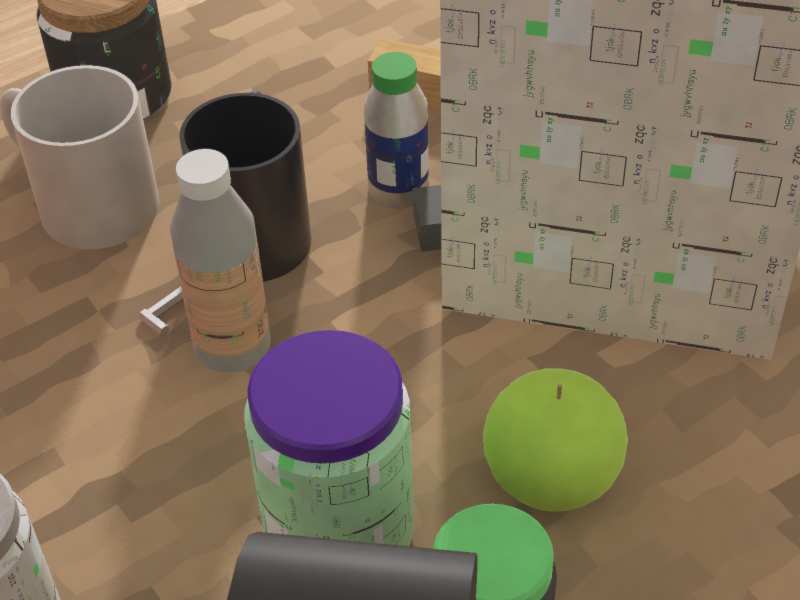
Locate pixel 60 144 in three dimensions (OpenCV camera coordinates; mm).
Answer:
(-221, -101, 916)

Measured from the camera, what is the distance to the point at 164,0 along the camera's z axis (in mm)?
2645

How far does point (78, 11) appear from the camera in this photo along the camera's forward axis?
1.002 meters

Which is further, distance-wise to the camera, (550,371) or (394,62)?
(394,62)

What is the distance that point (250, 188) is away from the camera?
0.895 meters

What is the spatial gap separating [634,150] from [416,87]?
0.658 feet

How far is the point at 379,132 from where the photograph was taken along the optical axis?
0.956m

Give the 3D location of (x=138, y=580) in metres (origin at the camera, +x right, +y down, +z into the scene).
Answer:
(-0.149, 0.159, 0.799)

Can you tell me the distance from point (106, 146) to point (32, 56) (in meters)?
1.711

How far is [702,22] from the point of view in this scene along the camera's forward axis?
729 mm

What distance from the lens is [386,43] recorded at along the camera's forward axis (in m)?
1.083

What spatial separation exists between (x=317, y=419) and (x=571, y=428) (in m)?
0.152

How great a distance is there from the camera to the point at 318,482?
2.330 feet

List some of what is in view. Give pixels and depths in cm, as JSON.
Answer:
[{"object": "mug", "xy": [90, 173], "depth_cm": 93.4}, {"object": "jar", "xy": [331, 440], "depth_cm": 69.7}]

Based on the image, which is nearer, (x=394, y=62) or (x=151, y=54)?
(x=394, y=62)

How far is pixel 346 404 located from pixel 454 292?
0.225 m

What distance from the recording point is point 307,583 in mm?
413

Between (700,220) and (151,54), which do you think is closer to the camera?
(700,220)
